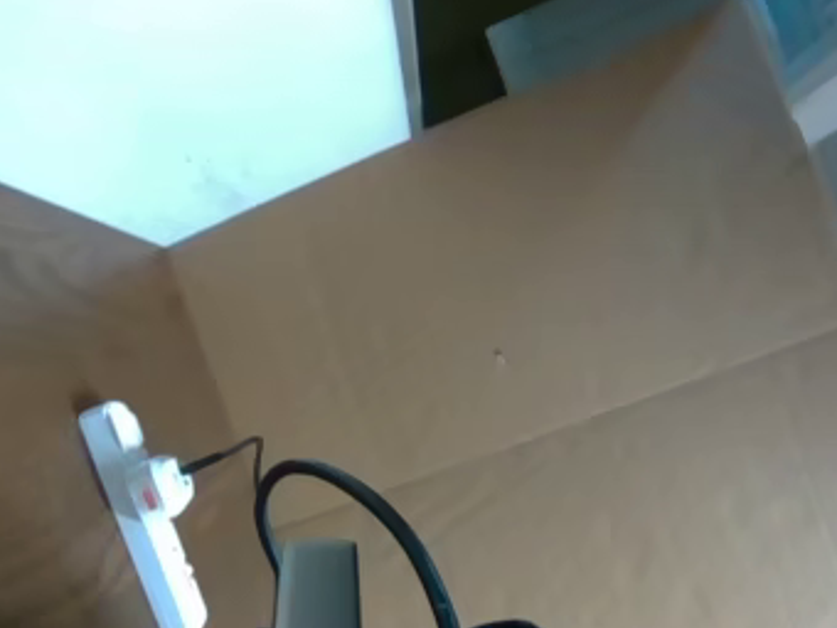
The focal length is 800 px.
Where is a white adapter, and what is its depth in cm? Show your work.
Pixel: (144, 481)
Edge pixels: (114, 402), (204, 626)
Size in pixels = √((204 - 114)² + (626 - 402)²) = 241 px
True size ≈ 20.7 cm
Depth = focal length · true size / size in pixels = 800 · 20.7 / 241 = 68.7 cm
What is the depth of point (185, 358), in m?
1.01
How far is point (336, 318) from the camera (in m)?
1.04
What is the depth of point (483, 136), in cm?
98.4
